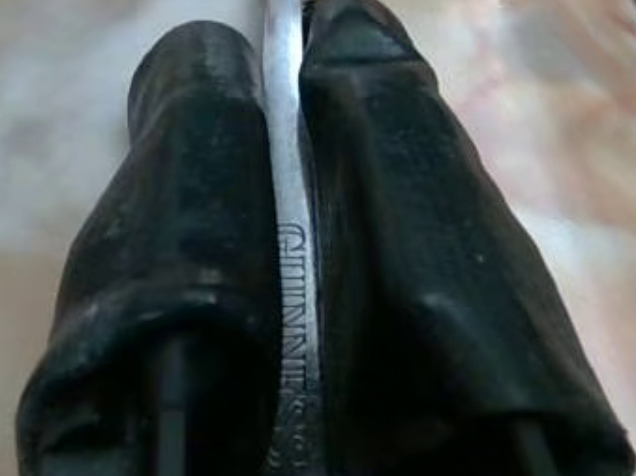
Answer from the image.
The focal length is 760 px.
Operator: Which lies at a shorter distance from the camera: the surface at (560, 64) or the surface at (115, 216)? Answer in a sentence.
Robot: The nearer one is the surface at (115, 216).
Operator: How much distance separates the camera from the surface at (363, 152)? Tell me briefly.
Robot: 84 mm from the camera.
Operator: I need to know which is nearer the camera, the surface at (543, 17) or the surface at (378, 113). Tell me briefly.
Robot: the surface at (378, 113)
